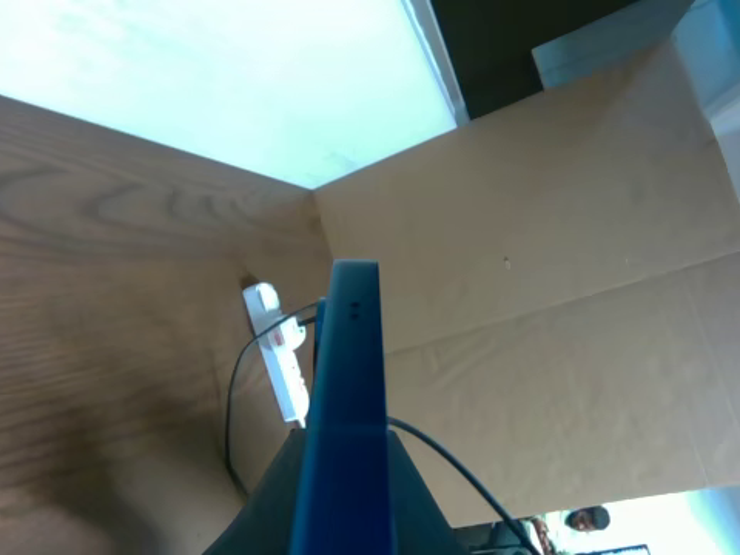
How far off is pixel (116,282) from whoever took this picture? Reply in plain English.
In camera coordinates, pixel (116,282) has a depth of 50.2 centimeters.
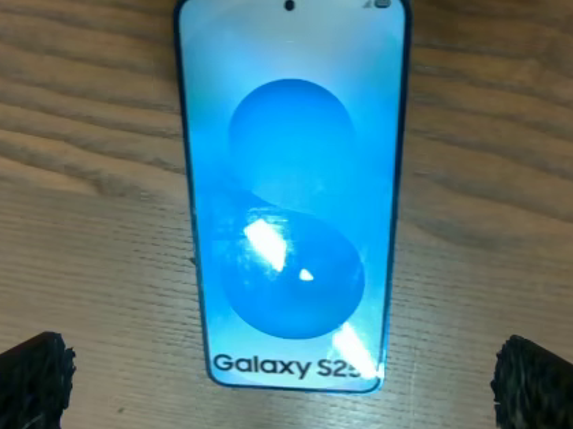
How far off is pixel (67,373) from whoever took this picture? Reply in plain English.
In camera coordinates, pixel (67,373) has a depth of 9.8 centimeters.
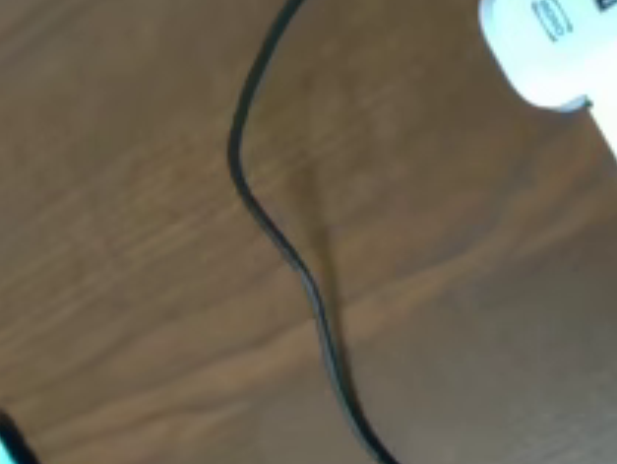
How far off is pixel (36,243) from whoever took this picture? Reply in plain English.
In camera coordinates, pixel (36,243) has a depth of 48.8 centimeters.
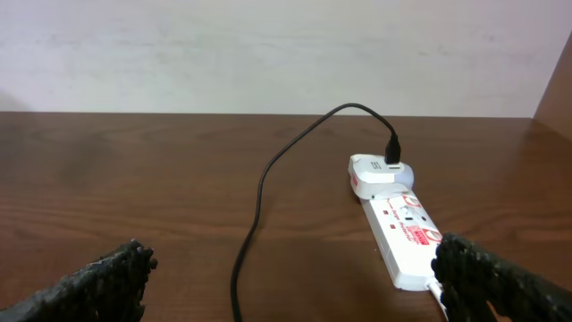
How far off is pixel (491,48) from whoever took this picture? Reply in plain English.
In camera coordinates, pixel (491,48) has a depth of 55.3 centimeters.
